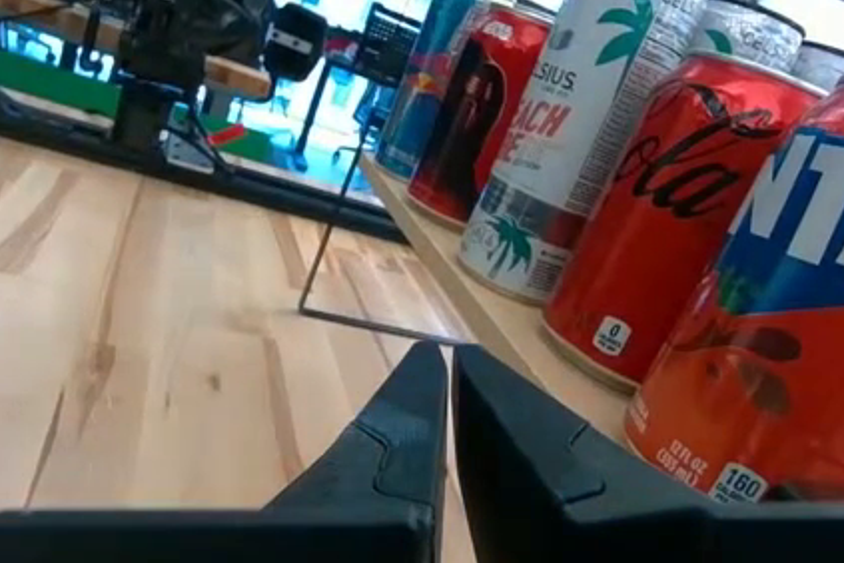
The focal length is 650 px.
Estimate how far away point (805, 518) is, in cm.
3.5
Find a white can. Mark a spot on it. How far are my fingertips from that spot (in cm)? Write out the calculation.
Where the fingertips would meet: at (461, 377), depth ≈ 10.9 cm
White can: at (743, 30), depth ≈ 27.6 cm
Forward = object depth − fingertip depth = 27.6 − 10.9 = 16.7 cm
Right of the fingertips ≈ 13.8 cm
Down from the fingertips ≈ -11.9 cm
Distance = √(forward² + right² + down²) = √(16.7² + 13.8² + (-11.9)²) = 24.7 cm
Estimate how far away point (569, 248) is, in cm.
29.2
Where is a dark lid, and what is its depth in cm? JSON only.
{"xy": [823, 48], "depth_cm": 29.8}
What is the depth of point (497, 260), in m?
0.298
